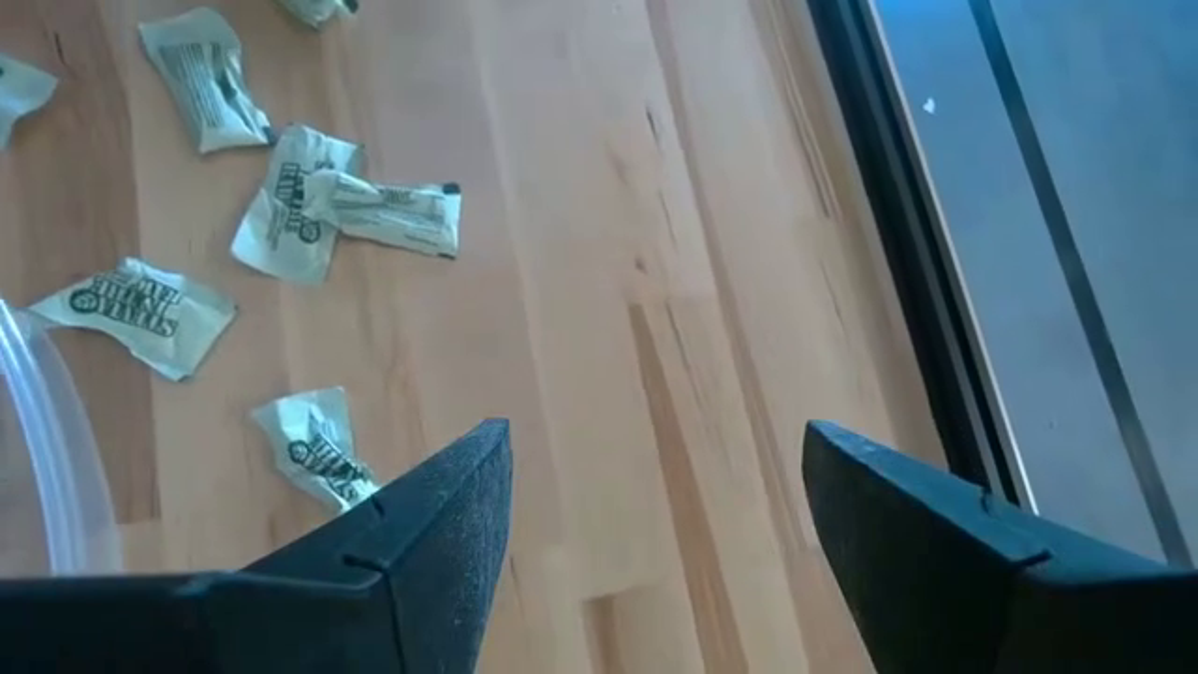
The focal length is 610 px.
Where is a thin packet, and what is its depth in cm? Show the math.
Location: (163, 315)
Edge pixels: (119, 339), (153, 268)
Apparent span = √((153 - 119)² + (339 - 268)²) = 79 px
Actual span ≈ 2.7 cm
Distance from the camera = focal length · actual span / apparent span = 610 · 2.7 / 79 = 20.8 cm
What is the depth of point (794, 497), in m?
0.262
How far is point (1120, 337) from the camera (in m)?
1.551
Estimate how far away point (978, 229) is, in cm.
149.7
